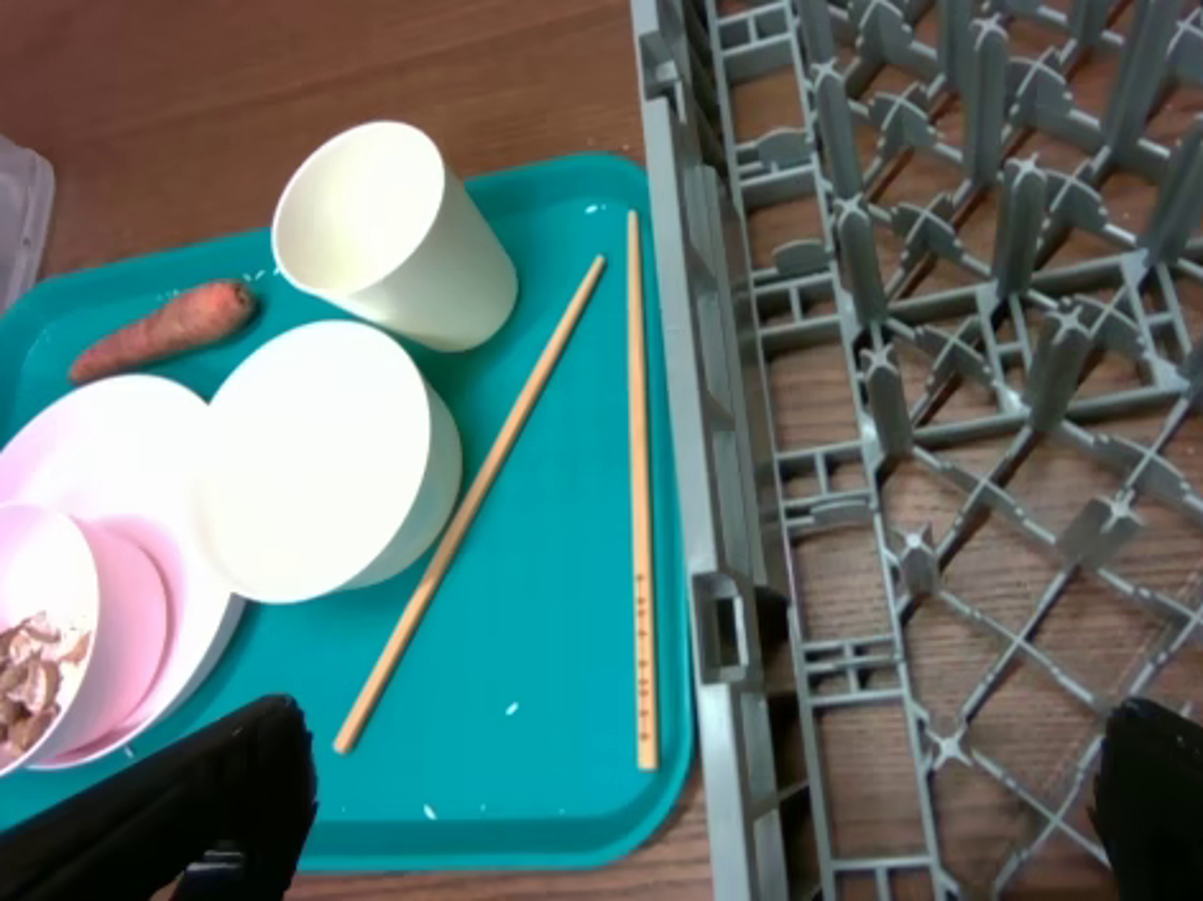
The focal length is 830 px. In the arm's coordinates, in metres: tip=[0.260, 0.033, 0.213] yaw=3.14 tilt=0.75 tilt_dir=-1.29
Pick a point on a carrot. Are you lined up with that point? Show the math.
Carrot: at (208, 312)
Spot straight below the gripper: (857, 703)
Offset right in the picture ≈ -0.311 m
Offset up in the picture ≈ 0.182 m
Picture right, in the arm's axes = (cos(yaw), sin(yaw)) = (cos(3.14), sin(3.14)) = (-1.000, 0.002)
Picture up, in the arm's axes = (-sin(yaw), cos(yaw)) = (-0.002, -1.000)
Move = offset right × picture right + offset up × picture up = -0.311 × (-1.000, 0.002) + 0.182 × (-0.002, -1.000) = (0.311, -0.183) m
New position = tip + move = (0.260, 0.033) + (0.311, -0.183) = (0.571, -0.150) m
Length of the move = √(0.311² + (-0.183)²) = 0.361 m
Lined up (within 0.02 m)? 0.361 ≥ 0.02, so no
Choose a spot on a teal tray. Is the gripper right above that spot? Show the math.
Teal tray: at (473, 787)
Spot straight below the gripper: (857, 703)
Offset right in the picture ≈ -0.153 m
Offset up in the picture ≈ -0.034 m
Picture right, in the arm's axes = (cos(yaw), sin(yaw)) = (cos(3.14), sin(3.14)) = (-1.000, 0.002)
Picture up, in the arm's axes = (-sin(yaw), cos(yaw)) = (-0.002, -1.000)
Move = offset right × picture right + offset up × picture up = -0.153 × (-1.000, 0.002) + (-0.034) × (-0.002, -1.000) = (0.153, 0.034) m
New position = tip + move = (0.260, 0.033) + (0.153, 0.034) = (0.413, 0.067) m
Length of the move = √(0.153² + 0.034²) = 0.157 m
Lined up (within 0.02 m)? 0.157 ≥ 0.02, so no
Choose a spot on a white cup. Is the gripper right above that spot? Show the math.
White cup: at (422, 261)
Spot straight below the gripper: (857, 703)
Offset right in the picture ≈ -0.155 m
Offset up in the picture ≈ 0.163 m
Picture right, in the arm's axes = (cos(yaw), sin(yaw)) = (cos(3.14), sin(3.14)) = (-1.000, 0.002)
Picture up, in the arm's axes = (-sin(yaw), cos(yaw)) = (-0.002, -1.000)
Move = offset right × picture right + offset up × picture up = -0.155 × (-1.000, 0.002) + 0.163 × (-0.002, -1.000) = (0.155, -0.163) m
New position = tip + move = (0.260, 0.033) + (0.155, -0.163) = (0.415, -0.130) m
Length of the move = √(0.155² + (-0.163)²) = 0.225 m
Lined up (within 0.02 m)? 0.225 ≥ 0.02, so no
